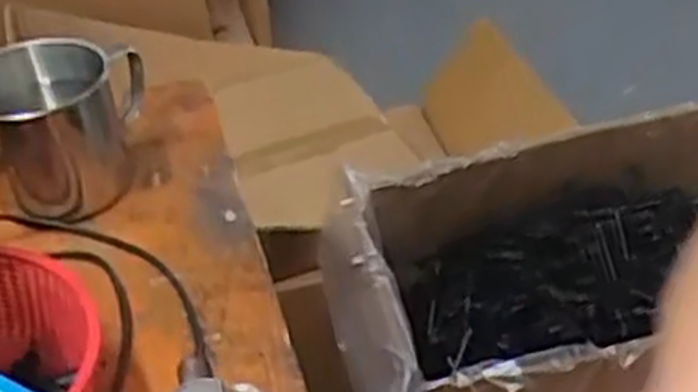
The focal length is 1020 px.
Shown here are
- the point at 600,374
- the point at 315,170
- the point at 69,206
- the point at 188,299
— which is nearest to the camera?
the point at 188,299

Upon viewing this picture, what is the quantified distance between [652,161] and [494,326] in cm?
29.8

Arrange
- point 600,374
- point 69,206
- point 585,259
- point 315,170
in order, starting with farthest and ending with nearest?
point 315,170
point 585,259
point 600,374
point 69,206

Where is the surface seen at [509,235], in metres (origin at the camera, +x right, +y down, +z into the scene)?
(0.161, 0.039, 1.021)

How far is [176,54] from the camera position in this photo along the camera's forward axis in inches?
57.65

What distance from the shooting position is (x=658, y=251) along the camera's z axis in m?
0.900

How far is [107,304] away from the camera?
463 mm

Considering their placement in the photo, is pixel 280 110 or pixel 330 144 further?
pixel 280 110

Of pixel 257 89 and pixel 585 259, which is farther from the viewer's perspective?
pixel 257 89

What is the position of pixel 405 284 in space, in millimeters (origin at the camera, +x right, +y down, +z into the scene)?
(62, 97, 1109)

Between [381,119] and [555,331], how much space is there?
55.2cm

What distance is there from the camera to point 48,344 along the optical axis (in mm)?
434

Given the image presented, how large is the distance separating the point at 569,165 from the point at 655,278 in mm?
224

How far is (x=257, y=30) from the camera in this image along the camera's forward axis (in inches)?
75.98

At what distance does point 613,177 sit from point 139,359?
2.573 feet

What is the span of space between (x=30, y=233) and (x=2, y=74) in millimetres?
83

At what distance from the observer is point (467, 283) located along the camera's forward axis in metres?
1.012

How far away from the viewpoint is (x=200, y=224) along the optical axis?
1.663 ft

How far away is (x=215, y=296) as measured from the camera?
46.5 centimetres

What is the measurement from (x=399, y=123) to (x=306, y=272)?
0.316m

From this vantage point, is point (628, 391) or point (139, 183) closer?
point (139, 183)

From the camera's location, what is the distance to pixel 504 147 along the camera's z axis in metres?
1.018

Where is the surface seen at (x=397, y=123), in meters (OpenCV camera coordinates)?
(0.065, -0.096, 1.361)
